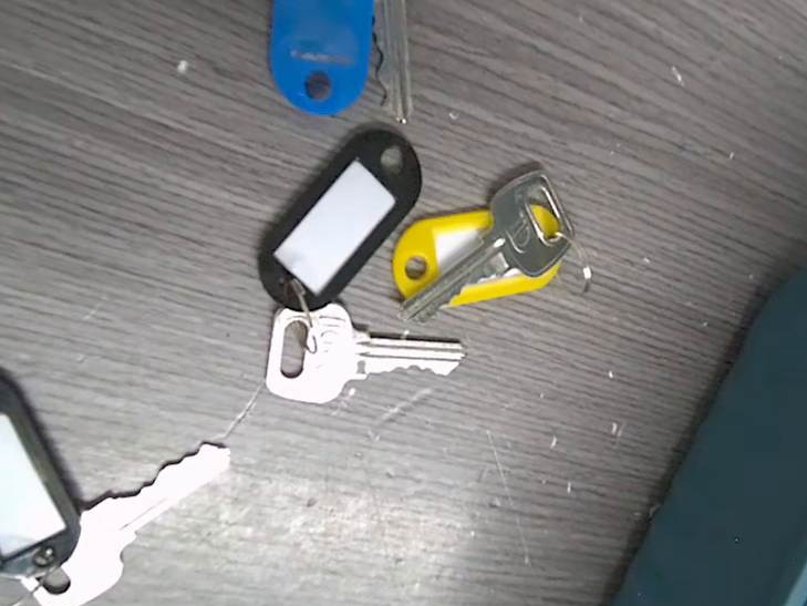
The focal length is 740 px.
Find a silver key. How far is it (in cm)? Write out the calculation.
Location: (340, 357)
Opposite edges: (270, 359), (441, 341)
Span in pixels = sqrt((441 - 270)^2 + (359 - 341)^2) = 172 px
Actual span ≈ 4.6 cm
Depth = focal length * actual span / span in pixels = 740 * 4.6 / 172 = 19.8 cm
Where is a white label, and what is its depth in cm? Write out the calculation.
Location: (354, 204)
Opposite edges: (293, 275), (376, 179)
Span in pixels = sqrt((376 - 293)^2 + (275 - 179)^2) = 127 px
Actual span ≈ 3.0 cm
Depth = focal length * actual span / span in pixels = 740 * 3.0 / 127 = 17.5 cm
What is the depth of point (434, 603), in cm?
22.2
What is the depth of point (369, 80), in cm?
17.9
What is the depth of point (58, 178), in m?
0.16
